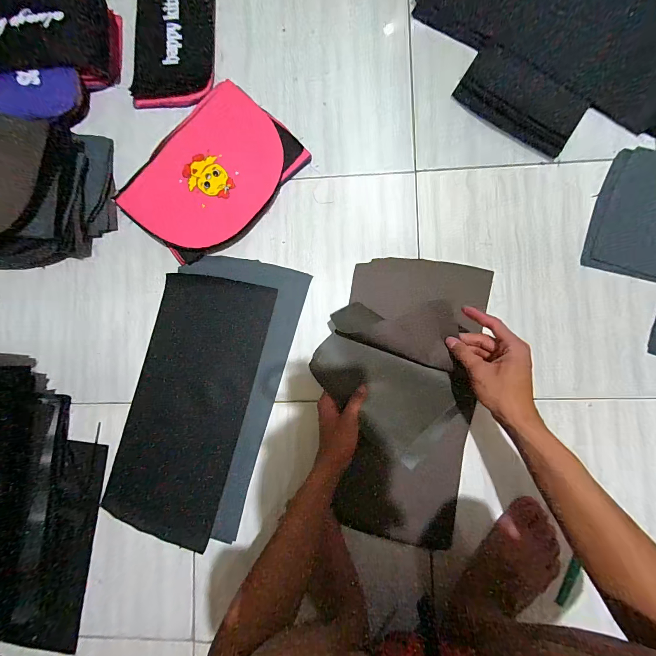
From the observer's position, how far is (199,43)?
602 millimetres

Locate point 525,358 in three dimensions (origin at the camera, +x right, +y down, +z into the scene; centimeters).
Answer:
(24.7, 3.8, 38.9)

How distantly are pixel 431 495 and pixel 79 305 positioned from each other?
0.728m

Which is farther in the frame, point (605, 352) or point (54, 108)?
point (54, 108)

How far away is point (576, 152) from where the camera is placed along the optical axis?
0.535m

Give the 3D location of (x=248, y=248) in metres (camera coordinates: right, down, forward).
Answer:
(-0.143, -0.143, 0.562)

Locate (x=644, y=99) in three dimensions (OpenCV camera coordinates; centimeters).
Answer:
(52.9, -38.2, 52.2)

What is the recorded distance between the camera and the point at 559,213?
53.3 cm

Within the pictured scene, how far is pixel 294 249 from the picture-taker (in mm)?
561

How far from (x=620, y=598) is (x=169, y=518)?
0.626m

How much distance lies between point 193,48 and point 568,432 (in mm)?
968

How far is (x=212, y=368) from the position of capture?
57.3 centimetres

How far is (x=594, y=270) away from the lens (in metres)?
0.517

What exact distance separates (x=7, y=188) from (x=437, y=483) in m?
0.865

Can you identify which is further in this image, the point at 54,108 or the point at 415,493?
the point at 54,108

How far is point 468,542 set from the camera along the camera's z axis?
498 millimetres

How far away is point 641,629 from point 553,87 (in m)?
0.761

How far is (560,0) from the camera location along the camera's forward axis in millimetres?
566

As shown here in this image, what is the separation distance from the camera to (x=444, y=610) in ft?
1.530

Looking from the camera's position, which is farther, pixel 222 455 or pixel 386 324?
pixel 222 455

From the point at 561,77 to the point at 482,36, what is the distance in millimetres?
161
